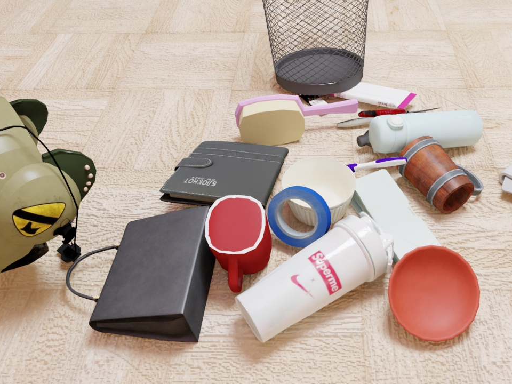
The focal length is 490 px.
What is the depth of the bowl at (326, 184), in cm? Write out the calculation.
Edges: (281, 187), (355, 187)
Real size across the view ≈ 11.8 cm
Size in the image = 355 − 281 = 74 px
Distance = focal length × real size / size in the image = 490 × 11.8 / 74 = 78.1 cm
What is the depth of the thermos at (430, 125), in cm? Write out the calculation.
Edges: (356, 138), (483, 128)
Real size across the view ≈ 22.1 cm
Size in the image = √((483 − 356)² + (138 − 128)²) = 127 px
Distance = focal length × real size / size in the image = 490 × 22.1 / 127 = 85.3 cm
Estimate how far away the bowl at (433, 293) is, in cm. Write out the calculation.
Edges: (434, 245), (434, 342)
Real size across the view ≈ 12.7 cm
Size in the image = 342 − 245 = 97 px
Distance = focal length × real size / size in the image = 490 × 12.7 / 97 = 64.2 cm
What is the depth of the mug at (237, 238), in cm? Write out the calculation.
Edges: (237, 195), (237, 292)
Real size across the view ≈ 13.5 cm
Size in the image = 292 − 195 = 97 px
Distance = focal length × real size / size in the image = 490 × 13.5 / 97 = 68.2 cm
